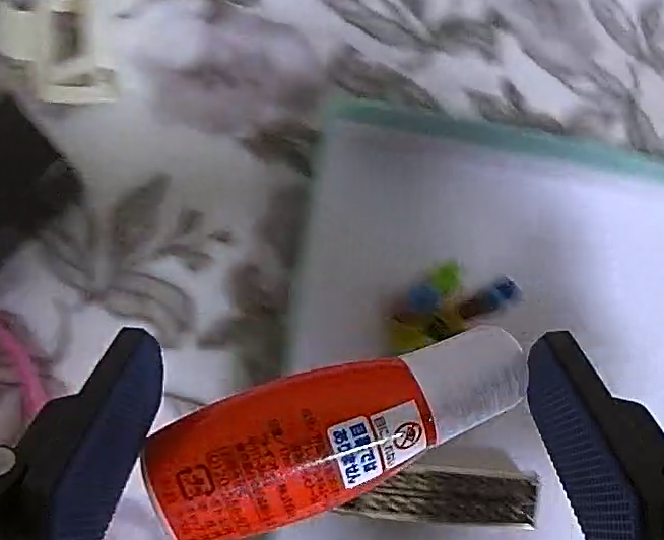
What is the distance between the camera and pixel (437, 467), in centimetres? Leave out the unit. 20.2
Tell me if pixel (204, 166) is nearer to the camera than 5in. No
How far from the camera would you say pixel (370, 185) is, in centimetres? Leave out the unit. 23.7
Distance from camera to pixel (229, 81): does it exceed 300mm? No
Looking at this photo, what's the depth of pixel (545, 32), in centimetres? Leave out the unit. 27.9
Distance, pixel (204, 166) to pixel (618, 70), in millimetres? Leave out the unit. 212
